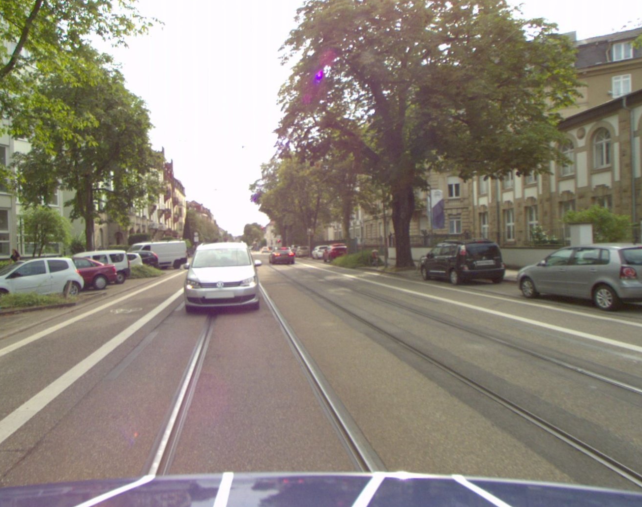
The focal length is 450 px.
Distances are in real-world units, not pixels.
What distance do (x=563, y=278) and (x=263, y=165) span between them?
61.4 m

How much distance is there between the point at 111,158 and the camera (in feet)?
79.8

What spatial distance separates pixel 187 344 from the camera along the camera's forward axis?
7489 millimetres

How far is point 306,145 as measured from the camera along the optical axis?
27.9 metres

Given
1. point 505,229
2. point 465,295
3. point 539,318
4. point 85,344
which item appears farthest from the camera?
point 505,229

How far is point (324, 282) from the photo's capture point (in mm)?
19563

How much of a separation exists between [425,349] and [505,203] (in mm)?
29870

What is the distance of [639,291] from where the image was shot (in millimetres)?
10626

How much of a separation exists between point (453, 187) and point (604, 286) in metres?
45.5

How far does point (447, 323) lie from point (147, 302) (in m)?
8.80

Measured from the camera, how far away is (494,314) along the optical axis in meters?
11.2

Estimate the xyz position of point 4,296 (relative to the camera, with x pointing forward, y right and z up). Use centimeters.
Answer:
(1206, -974, -134)

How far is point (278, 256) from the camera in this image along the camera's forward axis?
35873mm

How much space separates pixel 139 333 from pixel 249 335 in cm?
224

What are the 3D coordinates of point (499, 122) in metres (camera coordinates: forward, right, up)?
(21.87, 7.46, 5.81)

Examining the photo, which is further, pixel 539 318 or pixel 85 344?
pixel 539 318

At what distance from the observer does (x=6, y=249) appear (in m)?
23.1

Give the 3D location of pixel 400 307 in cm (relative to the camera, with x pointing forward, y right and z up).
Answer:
(1198, 182, -137)

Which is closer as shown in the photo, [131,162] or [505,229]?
[131,162]

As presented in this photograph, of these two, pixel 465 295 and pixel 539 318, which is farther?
pixel 465 295

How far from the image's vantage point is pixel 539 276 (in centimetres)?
1297

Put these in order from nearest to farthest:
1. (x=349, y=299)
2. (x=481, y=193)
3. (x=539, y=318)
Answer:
(x=539, y=318) → (x=349, y=299) → (x=481, y=193)

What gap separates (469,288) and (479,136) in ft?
22.1
